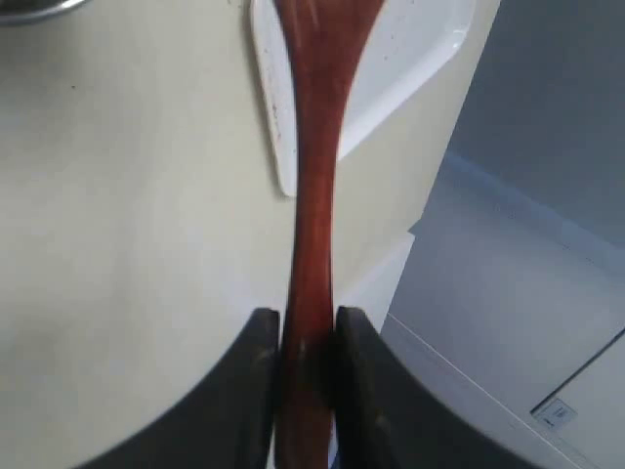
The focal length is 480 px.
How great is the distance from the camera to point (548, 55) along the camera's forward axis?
736 millimetres

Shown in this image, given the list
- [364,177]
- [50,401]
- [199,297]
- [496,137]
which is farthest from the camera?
[496,137]

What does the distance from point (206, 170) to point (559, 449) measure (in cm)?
149.4

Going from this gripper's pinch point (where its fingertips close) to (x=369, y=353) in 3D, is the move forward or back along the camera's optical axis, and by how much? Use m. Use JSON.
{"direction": "back", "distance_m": 0.028}

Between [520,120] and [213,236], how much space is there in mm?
683

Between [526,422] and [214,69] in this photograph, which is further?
[526,422]

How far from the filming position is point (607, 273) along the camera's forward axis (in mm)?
909

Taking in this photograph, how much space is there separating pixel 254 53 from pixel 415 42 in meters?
0.192

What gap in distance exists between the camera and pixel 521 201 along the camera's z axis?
0.949 m

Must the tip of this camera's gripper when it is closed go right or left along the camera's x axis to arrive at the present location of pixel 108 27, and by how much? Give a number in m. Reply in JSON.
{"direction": "left", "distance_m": 0.082}

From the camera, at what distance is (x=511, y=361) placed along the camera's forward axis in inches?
50.45

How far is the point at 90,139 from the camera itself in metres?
0.222

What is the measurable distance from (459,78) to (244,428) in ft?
1.763

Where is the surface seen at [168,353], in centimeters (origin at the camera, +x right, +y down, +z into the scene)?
(-11.4, 11.1, 38.6)

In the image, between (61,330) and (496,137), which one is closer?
(61,330)

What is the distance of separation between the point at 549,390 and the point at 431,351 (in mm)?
360

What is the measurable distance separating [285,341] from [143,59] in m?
0.167

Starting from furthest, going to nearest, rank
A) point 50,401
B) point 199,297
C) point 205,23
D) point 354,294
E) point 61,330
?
1. point 354,294
2. point 199,297
3. point 50,401
4. point 61,330
5. point 205,23

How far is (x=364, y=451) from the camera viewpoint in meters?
0.072

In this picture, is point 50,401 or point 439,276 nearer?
point 50,401

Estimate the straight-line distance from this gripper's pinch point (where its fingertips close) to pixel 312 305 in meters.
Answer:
0.021

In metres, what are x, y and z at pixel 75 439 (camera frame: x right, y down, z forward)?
(-0.172, 0.164, 0.354)

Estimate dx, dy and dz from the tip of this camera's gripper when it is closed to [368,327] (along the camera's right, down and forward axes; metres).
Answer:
(0.013, -0.007, -0.016)

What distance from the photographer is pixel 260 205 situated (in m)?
0.365

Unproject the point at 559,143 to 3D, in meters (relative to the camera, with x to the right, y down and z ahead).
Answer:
(0.417, -0.119, 0.817)

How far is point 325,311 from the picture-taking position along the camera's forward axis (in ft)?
0.340

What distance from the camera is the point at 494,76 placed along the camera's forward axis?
0.817 metres
